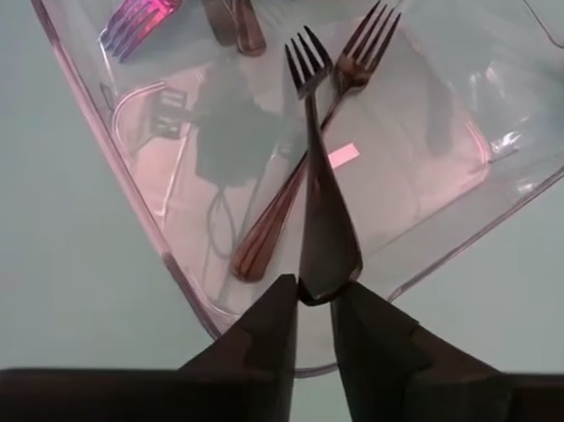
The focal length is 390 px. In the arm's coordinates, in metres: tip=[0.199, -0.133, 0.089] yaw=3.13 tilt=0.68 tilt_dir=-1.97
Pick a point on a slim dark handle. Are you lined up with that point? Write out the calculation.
Slim dark handle: pixel (251, 259)
Going straight down, the gripper lands at: (239, 309)
Gap right in the picture ≈ 0.006 m
Gap up in the picture ≈ 0.025 m
Picture right, in the arm's axes = (cos(yaw), sin(yaw)) = (cos(3.13), sin(3.13)) = (-1.000, 0.012)
Picture up, in the arm's axes = (-sin(yaw), cos(yaw)) = (-0.012, -1.000)
Move = gap right * picture right + gap up * picture up = 0.006 * (-1.000, 0.012) + 0.025 * (-0.012, -1.000) = (-0.006, -0.025) m
Target = tip + move = (0.199, -0.133) + (-0.006, -0.025) = (0.193, -0.158) m
Length of the move = sqrt((-0.006)^2 + (-0.025)^2) = 0.026 m
Lined up (within 0.02 m)? 0.026 >= 0.02, so no
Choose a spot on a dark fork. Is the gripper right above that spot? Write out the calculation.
Dark fork: pixel (358, 59)
Going straight down, the gripper lands at: (239, 309)
Gap right in the picture ≈ 0.073 m
Gap up in the picture ≈ 0.157 m
Picture right, in the arm's axes = (cos(yaw), sin(yaw)) = (cos(3.13), sin(3.13)) = (-1.000, 0.012)
Picture up, in the arm's axes = (-sin(yaw), cos(yaw)) = (-0.012, -1.000)
Move = gap right * picture right + gap up * picture up = 0.073 * (-1.000, 0.012) + 0.157 * (-0.012, -1.000) = (-0.075, -0.156) m
Target = tip + move = (0.199, -0.133) + (-0.075, -0.156) = (0.124, -0.289) m
Length of the move = sqrt((-0.075)^2 + (-0.156)^2) = 0.173 m
Lined up (within 0.02 m)? 0.173 >= 0.02, so no
